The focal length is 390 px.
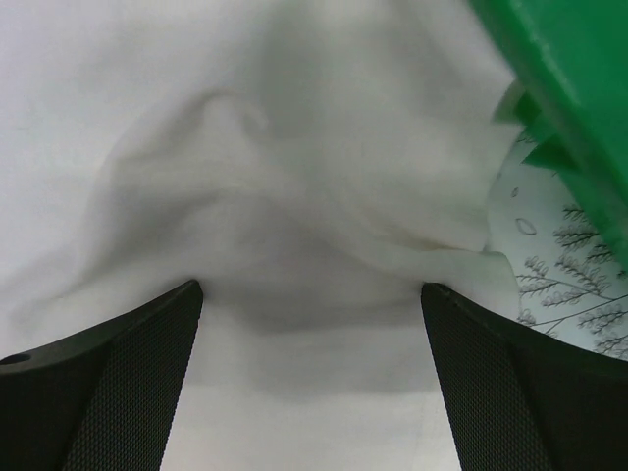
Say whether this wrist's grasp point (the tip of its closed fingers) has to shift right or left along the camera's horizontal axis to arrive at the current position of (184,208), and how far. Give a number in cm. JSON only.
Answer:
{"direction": "left", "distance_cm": 4.6}

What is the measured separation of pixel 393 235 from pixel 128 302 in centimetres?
11.2

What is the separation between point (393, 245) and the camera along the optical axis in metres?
0.151

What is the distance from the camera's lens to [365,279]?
155 millimetres

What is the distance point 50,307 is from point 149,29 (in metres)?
0.115

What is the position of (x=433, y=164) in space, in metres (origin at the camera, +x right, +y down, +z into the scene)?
(0.044, -0.028, 0.142)

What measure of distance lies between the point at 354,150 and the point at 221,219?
0.056 meters

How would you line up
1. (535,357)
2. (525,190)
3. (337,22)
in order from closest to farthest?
(535,357)
(337,22)
(525,190)

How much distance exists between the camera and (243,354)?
0.550ft

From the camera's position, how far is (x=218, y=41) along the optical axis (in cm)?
12.3

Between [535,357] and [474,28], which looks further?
[474,28]

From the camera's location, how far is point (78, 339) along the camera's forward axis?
8.9 cm

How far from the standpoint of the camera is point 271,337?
6.50 inches

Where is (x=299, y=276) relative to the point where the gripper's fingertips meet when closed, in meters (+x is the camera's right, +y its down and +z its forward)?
(-0.004, -0.005, 0.005)

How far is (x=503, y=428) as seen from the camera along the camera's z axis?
8.5 centimetres

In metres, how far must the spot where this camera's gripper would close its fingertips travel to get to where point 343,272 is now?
0.015

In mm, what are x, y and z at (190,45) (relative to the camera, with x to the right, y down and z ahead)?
(-40, -63, 124)

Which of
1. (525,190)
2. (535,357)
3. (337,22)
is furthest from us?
(525,190)

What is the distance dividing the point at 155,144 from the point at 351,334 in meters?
0.107

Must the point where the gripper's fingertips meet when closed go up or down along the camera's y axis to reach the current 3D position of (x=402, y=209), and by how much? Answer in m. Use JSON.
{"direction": "up", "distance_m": 0.031}

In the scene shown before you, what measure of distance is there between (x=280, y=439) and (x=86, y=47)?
0.580 feet

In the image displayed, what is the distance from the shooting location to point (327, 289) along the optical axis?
6.16 inches

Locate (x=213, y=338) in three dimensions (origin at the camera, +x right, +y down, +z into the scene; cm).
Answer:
(-4.3, 4.2, 16.4)

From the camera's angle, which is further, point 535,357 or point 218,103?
point 218,103

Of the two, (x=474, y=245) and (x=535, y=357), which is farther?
(x=474, y=245)

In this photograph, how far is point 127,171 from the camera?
0.136m
